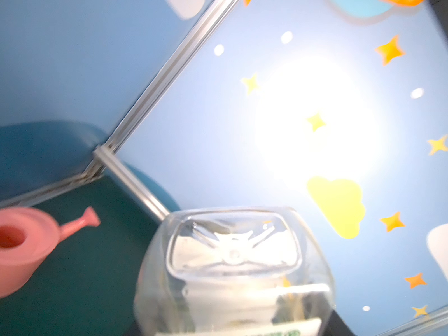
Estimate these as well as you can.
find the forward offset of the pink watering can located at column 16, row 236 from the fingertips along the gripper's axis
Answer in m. 0.174 m ahead.
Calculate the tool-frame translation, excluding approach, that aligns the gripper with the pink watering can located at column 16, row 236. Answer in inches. Move the gripper 13.4 in left and 4.4 in down.
